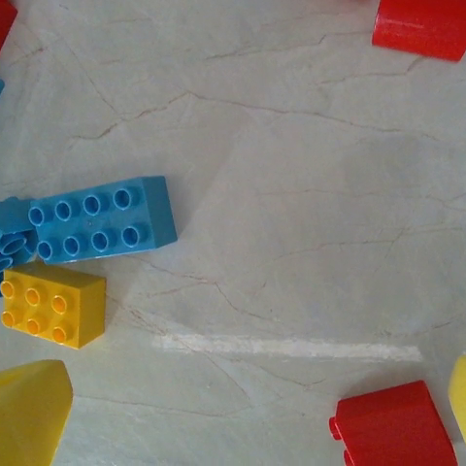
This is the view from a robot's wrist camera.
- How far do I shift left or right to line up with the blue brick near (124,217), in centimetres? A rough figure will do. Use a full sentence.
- Centering the tool tip on the blue brick near (124,217) calls for a sideways translation of 6 centimetres left.
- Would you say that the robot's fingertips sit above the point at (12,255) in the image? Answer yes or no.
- No.
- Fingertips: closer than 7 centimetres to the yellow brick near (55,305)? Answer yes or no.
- no
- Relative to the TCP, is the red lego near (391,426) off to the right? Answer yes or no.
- yes
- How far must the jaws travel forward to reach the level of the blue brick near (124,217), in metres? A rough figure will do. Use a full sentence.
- The blue brick near (124,217) lies ahead of the gripper tips, along the gripper axis, by 0.08 metres.
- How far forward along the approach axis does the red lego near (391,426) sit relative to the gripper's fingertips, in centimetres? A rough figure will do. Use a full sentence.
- The axial distance from the jaws to the red lego near (391,426) is 3 centimetres.
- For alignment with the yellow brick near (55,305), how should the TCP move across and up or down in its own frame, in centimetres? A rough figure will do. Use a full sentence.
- The alignment correction needed for the yellow brick near (55,305) in the gripper frame is 10 centimetres left and 4 centimetres down.
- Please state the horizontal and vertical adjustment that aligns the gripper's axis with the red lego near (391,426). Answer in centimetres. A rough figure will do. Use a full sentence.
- To line the gripper up with the red lego near (391,426) in its own frame, it should move 5 centimetres right and 6 centimetres down.
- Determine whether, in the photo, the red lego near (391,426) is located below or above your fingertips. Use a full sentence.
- In the photo, the red lego near (391,426) is below the fingertips.
